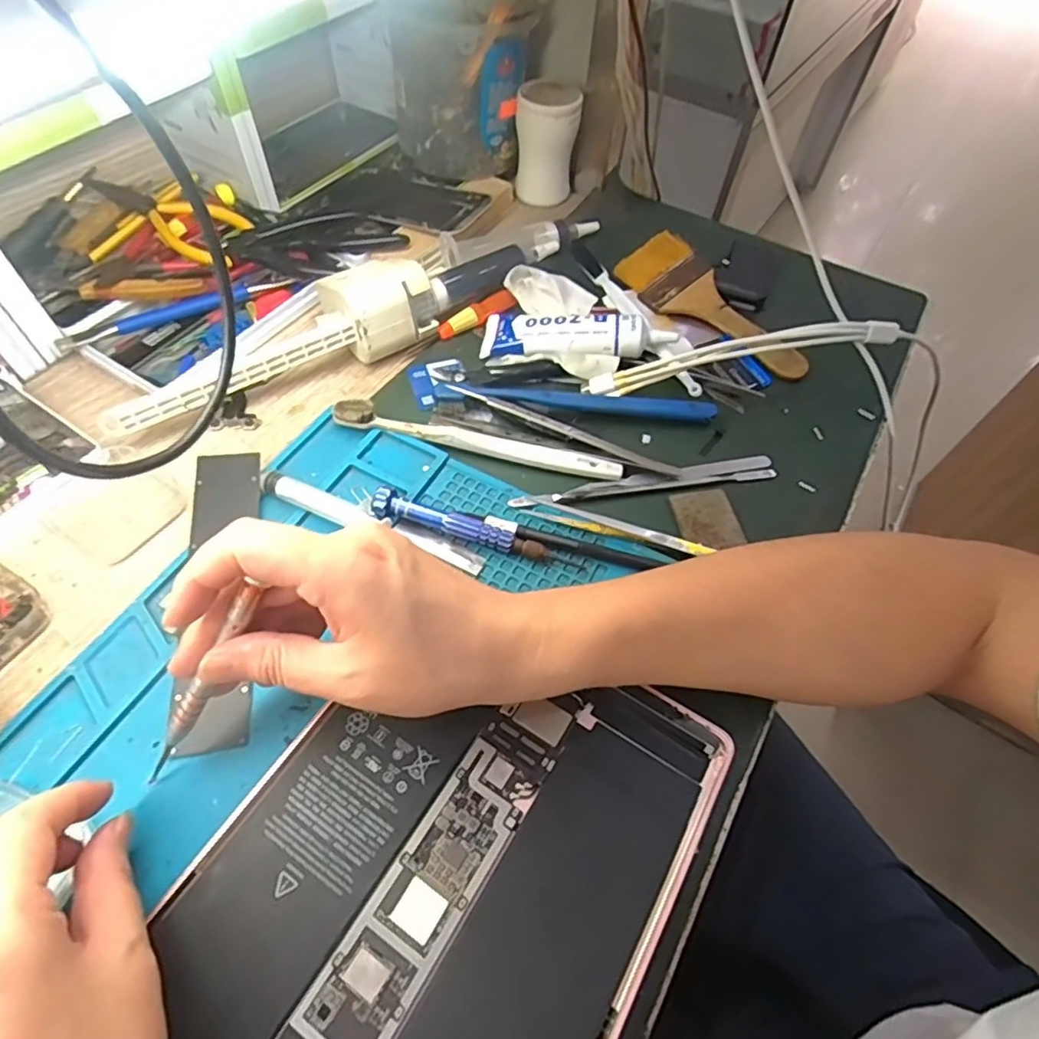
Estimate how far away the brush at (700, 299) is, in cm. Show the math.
Edge pixels: (645, 241), (791, 381)
True span parallel to the image plane ≈ 15.4 cm
Span in pixels = √((791 - 645)² + (381 - 241)²) = 202 px
Focal length ≈ 600 px
Depth = focal length · true span / span in pixels = 600 · 15.4 / 202 = 45.7 cm
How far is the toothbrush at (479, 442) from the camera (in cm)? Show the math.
Edge pixels: (332, 408), (623, 473)
True span parallel to the image plane ≈ 18.7 cm
Span in pixels = √((623 - 332)² + (473 - 408)²) = 298 px
Depth = focal length · true span / span in pixels = 600 · 18.7 / 298 = 37.7 cm
